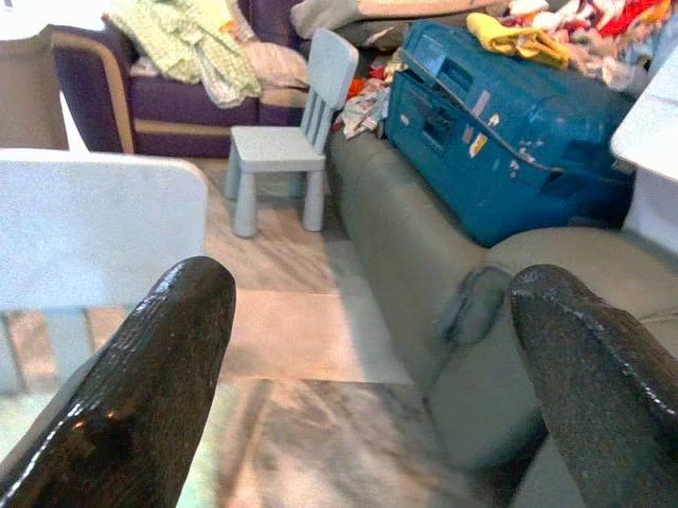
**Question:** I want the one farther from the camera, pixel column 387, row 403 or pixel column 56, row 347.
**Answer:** pixel column 387, row 403

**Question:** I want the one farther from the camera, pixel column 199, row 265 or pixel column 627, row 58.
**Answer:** pixel column 627, row 58

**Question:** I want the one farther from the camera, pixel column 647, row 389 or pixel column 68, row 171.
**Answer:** pixel column 68, row 171

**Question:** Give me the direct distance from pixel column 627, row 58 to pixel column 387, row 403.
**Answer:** around 991 millimeters

